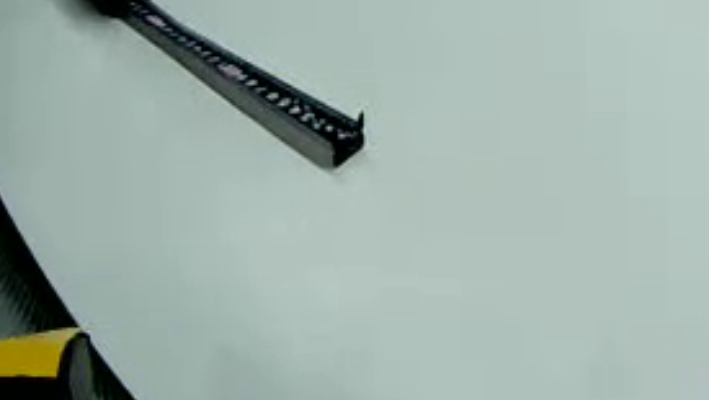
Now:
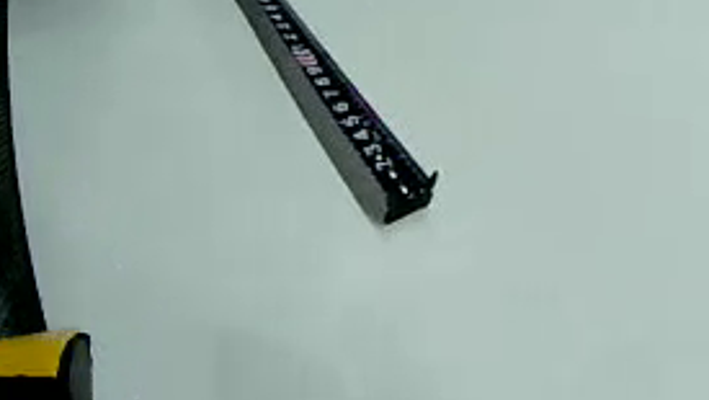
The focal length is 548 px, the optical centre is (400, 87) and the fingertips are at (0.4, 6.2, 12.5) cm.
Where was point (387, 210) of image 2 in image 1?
[333, 156]
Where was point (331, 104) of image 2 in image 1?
[264, 96]
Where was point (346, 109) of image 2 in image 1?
[277, 96]
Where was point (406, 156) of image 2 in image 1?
[334, 112]
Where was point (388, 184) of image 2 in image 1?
[329, 136]
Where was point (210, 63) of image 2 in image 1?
[151, 96]
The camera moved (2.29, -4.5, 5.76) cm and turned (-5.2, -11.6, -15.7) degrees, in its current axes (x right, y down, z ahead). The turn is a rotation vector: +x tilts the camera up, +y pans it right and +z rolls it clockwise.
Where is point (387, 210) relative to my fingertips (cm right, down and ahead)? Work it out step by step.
Same point in image 1: (333, 156)
Lens distortion: small
Without the rotation = (333, 156) rotated by (5.2, 11.6, 15.7) degrees = (434, 101)
Parallax in y = 101 − 210 = -109 px
Pixels from centre = 101 − 87 = 14 px
Depth = (focal length × move down − pixels from centre × move ahead) ÷ parallax = (548 × (-4.5) − 14 × 5.76) ÷ (-109) = (-2466 − 80.64) ÷ (-109) = -2546.64 ÷ (-109) = 23.4 cm
Right of the camera ≈ -0.6 cm
Down from the camera ≈ 5.4 cm
From the fingertips = (right, down, depth) − fingertips = (-0.6, 5.4, 23.4) − (0.4, 6.2, 12.5) = (-1.0, -0.8, 10.9) cm
Between the fingers? no
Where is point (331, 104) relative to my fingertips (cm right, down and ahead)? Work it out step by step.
Same point in image 1: (264, 96)
Lens distortion: small
Without the rotation = (264, 96) rotated by (5.2, 11.6, 15.7) degrees = (385, 26)
Parallax in y = 26 − 104 = -78 px
Pixels from centre = 26 − 87 = -61 px
Depth = (focal length × move down − pixels from centre × move ahead) ÷ parallax = (548 × (-4.5) − (-61) × 5.76) ÷ (-78) = (-2466 − (-351.36)) ÷ (-78) = -2114.64 ÷ (-78) = 27.1 cm
Right of the camera = (x − centre x) × depth ÷ focal length = (331 − 400) × 27.1 ÷ 548 = -3.4 cm
Down from the camera = (y − centre y) × depth ÷ focal length = (104 − 87) × 27.1 ÷ 548 = 0.8 cm
From the fingertips = (right, down, depth) − fingertips = (-3.4, 0.8, 27.1) − (0.4, 6.2, 12.5) = (-3.8, -5.4, 14.6) cm
Between the fingers? no
